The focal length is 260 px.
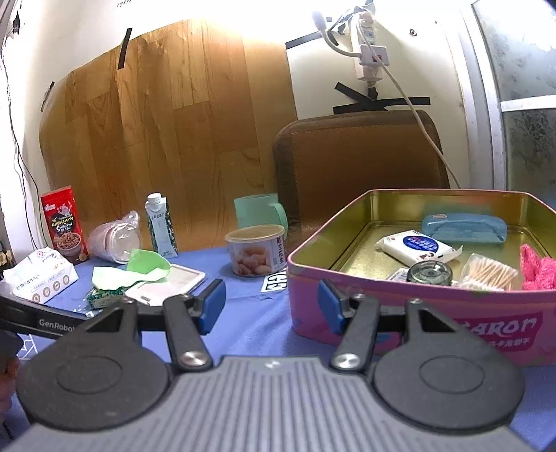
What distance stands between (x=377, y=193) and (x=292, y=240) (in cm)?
17.2

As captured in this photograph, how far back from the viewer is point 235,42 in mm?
460

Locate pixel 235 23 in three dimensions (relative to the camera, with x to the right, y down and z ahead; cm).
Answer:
(-7.7, -44.3, 44.7)

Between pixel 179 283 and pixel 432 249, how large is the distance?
32.8 cm

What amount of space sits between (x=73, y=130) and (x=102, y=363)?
759mm

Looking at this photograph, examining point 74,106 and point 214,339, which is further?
point 74,106

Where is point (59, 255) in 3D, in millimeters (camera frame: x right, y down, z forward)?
(-397, 62, 366)

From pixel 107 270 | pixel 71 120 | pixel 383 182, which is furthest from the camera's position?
pixel 71 120

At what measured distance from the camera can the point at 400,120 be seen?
17.68 inches

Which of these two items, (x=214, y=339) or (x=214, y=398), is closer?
(x=214, y=398)

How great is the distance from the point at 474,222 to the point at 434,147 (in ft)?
0.555

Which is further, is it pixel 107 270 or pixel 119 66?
pixel 119 66

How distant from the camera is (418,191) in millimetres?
383

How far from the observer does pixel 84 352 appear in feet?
0.163

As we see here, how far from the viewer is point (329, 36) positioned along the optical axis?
0.438 metres

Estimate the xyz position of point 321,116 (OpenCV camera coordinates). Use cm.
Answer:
(10.5, -21.6, 48.9)

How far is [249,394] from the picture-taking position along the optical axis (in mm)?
47

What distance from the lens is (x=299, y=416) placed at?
0.040 meters

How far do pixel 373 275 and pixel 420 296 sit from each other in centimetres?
15.1

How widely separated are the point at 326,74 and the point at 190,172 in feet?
1.189

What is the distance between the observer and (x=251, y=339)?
209mm

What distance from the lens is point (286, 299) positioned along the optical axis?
25.9 centimetres

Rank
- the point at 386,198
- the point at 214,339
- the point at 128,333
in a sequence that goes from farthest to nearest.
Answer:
1. the point at 386,198
2. the point at 214,339
3. the point at 128,333
